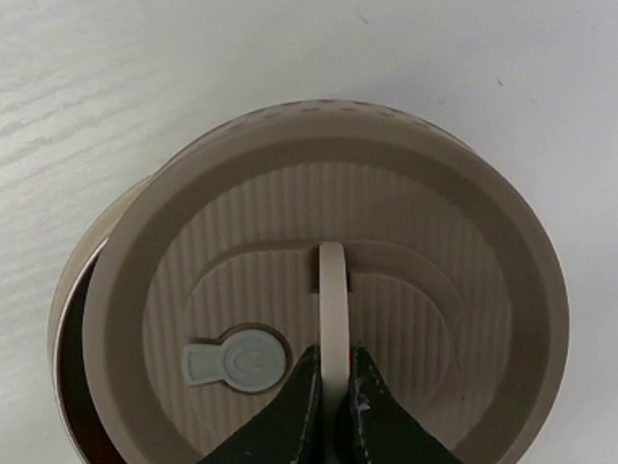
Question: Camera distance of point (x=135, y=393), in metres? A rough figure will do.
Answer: 0.15

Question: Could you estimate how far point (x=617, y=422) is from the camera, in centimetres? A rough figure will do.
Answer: 26

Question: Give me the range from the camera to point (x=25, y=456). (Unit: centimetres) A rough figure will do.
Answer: 22

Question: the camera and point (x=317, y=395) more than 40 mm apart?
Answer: Yes.

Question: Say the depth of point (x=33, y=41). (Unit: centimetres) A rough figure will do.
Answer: 20

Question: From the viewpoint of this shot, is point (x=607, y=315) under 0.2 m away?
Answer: No.

